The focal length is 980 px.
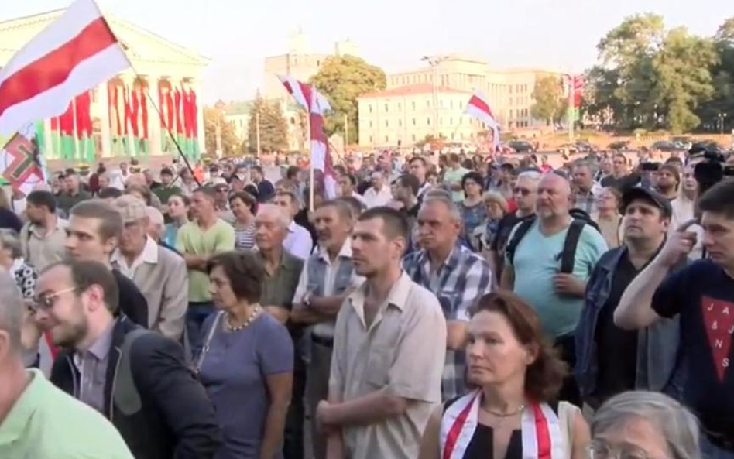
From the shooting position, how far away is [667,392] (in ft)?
14.0

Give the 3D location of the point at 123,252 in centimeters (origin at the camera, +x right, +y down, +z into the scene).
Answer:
(-146, 14, 591)

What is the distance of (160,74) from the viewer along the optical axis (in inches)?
3014

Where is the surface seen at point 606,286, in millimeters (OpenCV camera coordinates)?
(1176, 277, 4832)

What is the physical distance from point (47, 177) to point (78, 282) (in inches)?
477

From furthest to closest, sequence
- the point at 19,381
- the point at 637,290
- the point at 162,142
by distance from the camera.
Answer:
the point at 162,142
the point at 637,290
the point at 19,381

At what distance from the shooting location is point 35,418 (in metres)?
2.25

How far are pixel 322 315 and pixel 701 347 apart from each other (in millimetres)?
2482

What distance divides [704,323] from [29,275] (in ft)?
11.2

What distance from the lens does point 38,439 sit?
2199 millimetres

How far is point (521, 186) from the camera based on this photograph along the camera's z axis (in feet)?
25.2

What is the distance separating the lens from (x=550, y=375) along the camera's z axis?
3209mm

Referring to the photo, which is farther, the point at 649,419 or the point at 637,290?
the point at 637,290

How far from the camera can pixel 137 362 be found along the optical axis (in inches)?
133

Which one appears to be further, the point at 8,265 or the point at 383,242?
the point at 8,265

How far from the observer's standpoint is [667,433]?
7.75 feet

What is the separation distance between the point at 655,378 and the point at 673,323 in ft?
0.89

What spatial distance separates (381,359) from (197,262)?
132 inches

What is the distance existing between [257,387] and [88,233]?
1126 millimetres

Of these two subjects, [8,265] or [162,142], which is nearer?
[8,265]

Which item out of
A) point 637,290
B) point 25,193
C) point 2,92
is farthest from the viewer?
point 25,193

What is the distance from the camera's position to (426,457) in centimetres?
317

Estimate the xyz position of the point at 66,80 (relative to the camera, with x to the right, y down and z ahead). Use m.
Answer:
(-2.27, -1.12, 7.45)
